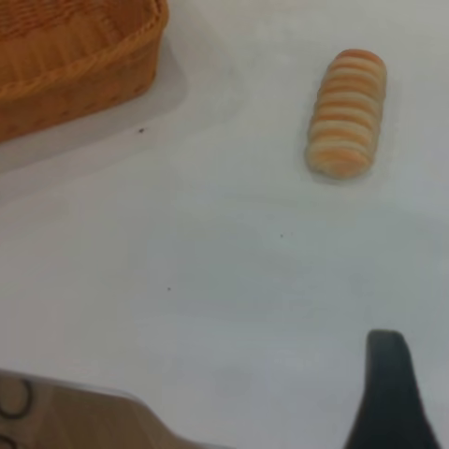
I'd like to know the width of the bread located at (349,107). Approx. 61 mm
